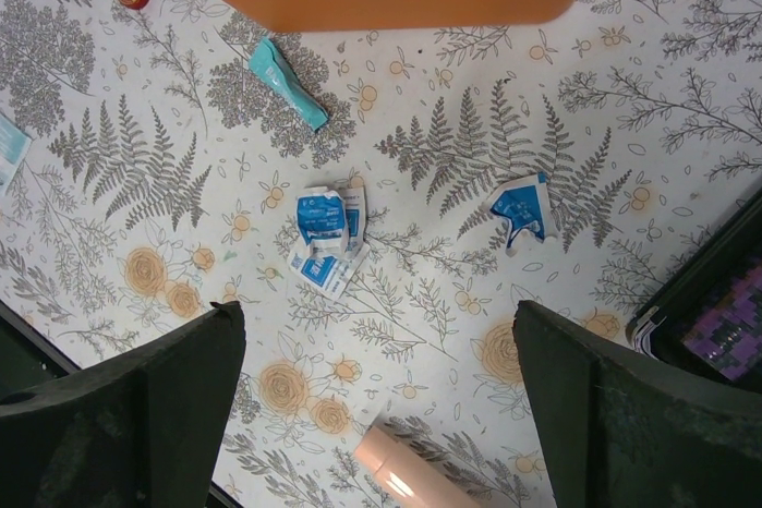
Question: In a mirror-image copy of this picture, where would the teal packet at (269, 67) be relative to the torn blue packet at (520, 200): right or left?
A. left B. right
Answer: B

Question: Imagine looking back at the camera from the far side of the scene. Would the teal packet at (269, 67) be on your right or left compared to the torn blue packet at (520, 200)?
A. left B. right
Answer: B

